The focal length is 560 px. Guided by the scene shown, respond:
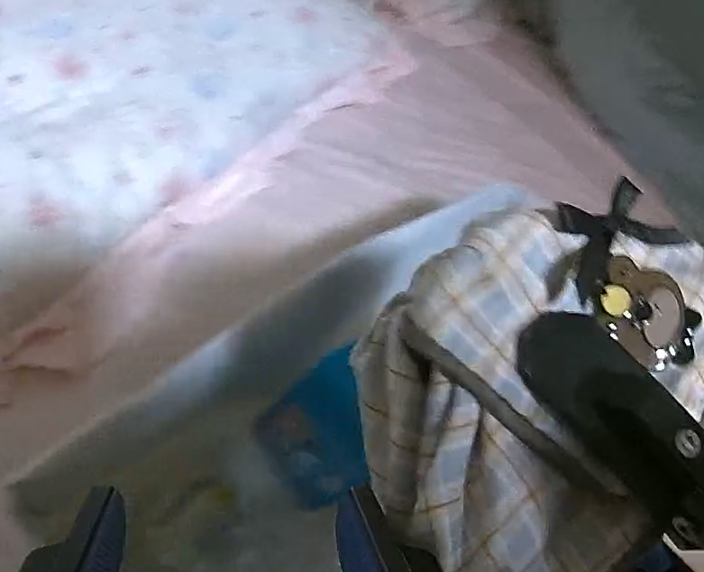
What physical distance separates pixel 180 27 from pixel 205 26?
20 millimetres

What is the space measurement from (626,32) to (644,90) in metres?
0.081

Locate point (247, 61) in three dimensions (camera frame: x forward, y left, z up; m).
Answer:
(0.414, 0.075, 0.180)

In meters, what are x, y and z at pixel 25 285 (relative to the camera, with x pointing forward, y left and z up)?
(0.258, 0.171, 0.004)

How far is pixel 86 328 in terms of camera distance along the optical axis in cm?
28.8

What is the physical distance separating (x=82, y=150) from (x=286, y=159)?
170mm

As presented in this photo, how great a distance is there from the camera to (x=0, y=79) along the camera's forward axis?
30.6 cm

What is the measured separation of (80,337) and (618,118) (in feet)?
2.281

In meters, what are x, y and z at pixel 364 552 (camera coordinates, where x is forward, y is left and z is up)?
(0.092, -0.004, -0.048)

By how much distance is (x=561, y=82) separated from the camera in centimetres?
74.1

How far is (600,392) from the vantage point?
0.316ft

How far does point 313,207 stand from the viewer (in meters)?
0.414

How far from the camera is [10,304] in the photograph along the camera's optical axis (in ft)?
0.823

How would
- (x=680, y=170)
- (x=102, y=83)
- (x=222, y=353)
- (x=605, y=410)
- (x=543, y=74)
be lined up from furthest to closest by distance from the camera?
1. (x=543, y=74)
2. (x=680, y=170)
3. (x=102, y=83)
4. (x=222, y=353)
5. (x=605, y=410)

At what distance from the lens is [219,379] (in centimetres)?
22.2

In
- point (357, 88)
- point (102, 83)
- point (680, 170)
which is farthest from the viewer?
point (680, 170)

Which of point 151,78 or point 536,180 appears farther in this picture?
point 536,180

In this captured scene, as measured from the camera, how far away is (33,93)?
0.319 meters

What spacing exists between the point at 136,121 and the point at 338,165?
17.1cm

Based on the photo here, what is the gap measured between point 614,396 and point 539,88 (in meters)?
0.695

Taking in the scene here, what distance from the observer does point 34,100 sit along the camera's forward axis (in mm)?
317

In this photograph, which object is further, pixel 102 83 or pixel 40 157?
pixel 102 83

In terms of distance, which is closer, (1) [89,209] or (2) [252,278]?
(1) [89,209]
